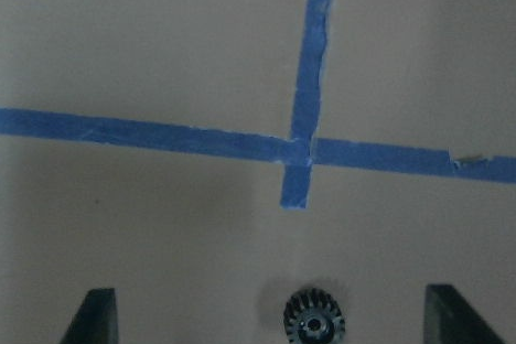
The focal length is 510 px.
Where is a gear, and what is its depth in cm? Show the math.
Position in the image: (314, 323)
Endpoints: (287, 332), (341, 312)
Span in pixels = √((341 - 287)² + (332 - 312)²) = 58 px
Actual span ≈ 2.1 cm
Distance = focal length × actual span / span in pixels = 510 × 2.1 / 58 = 18.5 cm
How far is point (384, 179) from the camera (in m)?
0.189
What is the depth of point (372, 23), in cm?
18.3
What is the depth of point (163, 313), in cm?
19.5
